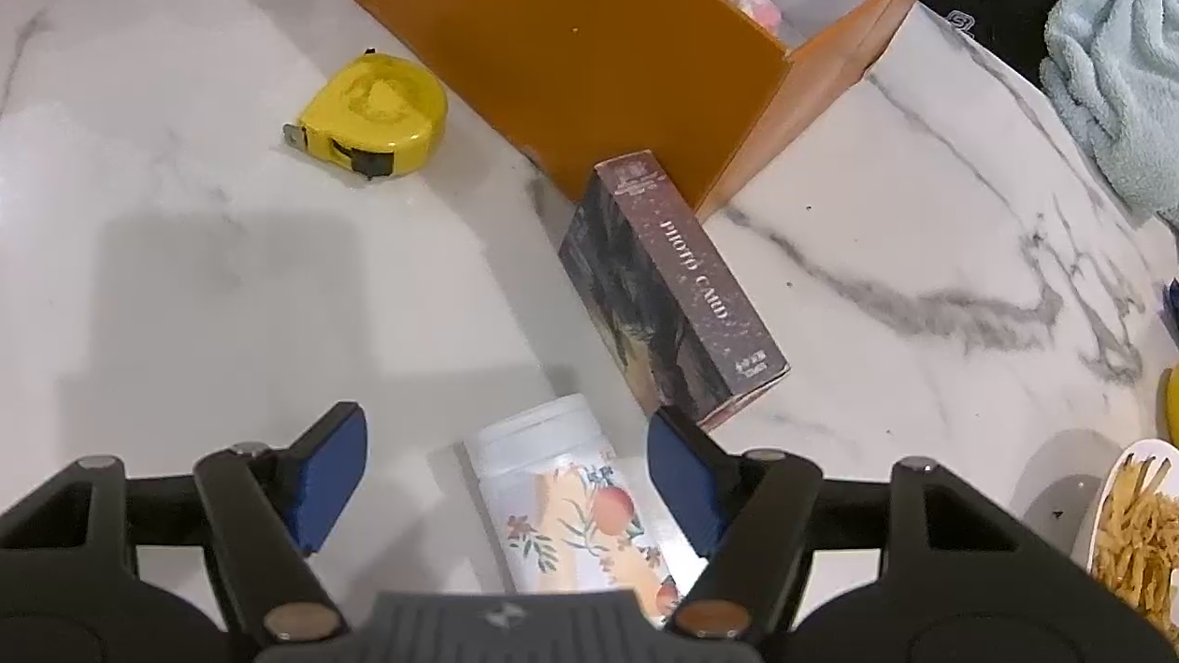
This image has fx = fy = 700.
For the yellow tape measure near (379, 118), the width is five centimetres.
In camera coordinates, the orange box near (550, 17) has a depth of twenty-three centimetres.
Measured from the camera, the yellow tape measure near (379, 118) is twenty-six centimetres away.
